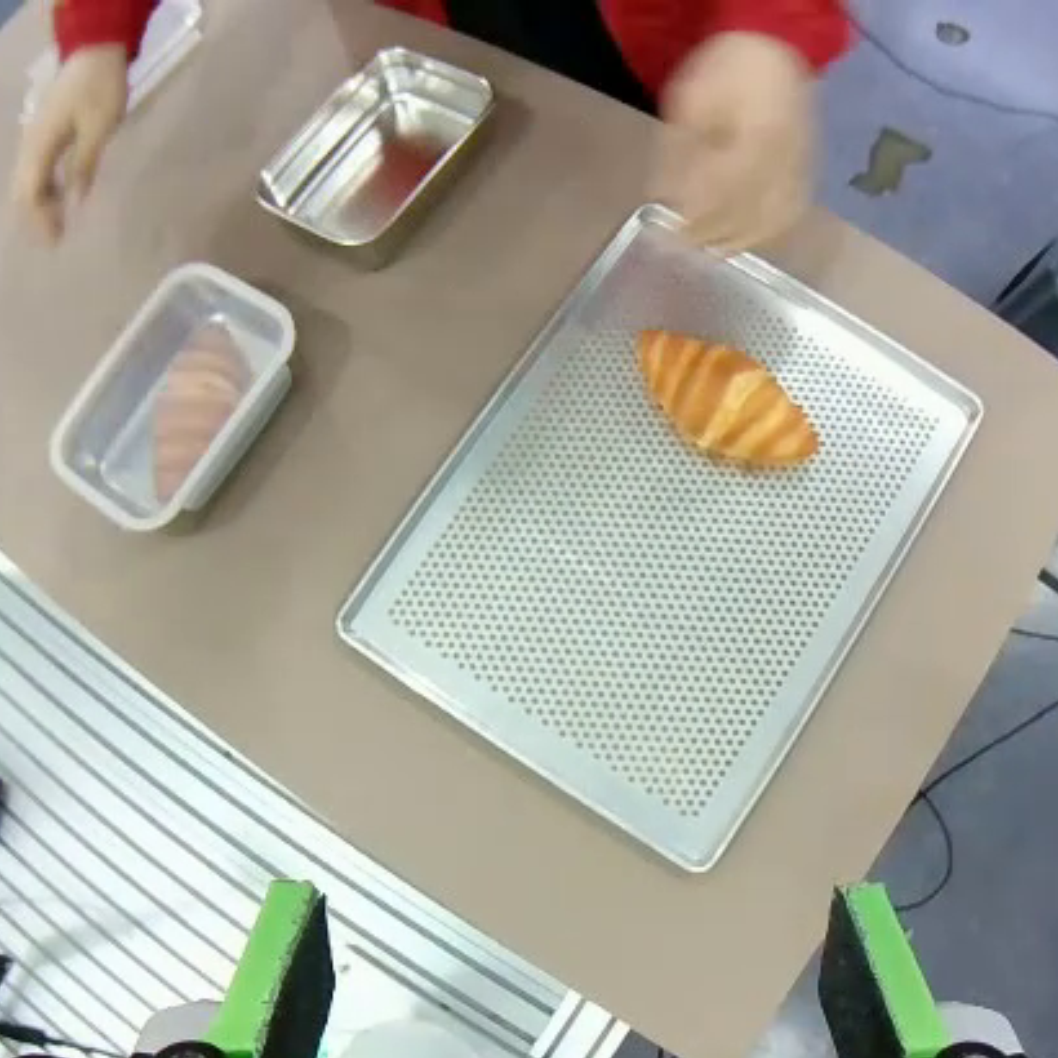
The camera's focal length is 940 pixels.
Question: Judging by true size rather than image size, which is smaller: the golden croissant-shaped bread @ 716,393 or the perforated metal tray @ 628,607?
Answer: The golden croissant-shaped bread

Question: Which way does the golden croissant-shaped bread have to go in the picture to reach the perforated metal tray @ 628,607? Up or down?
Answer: Down

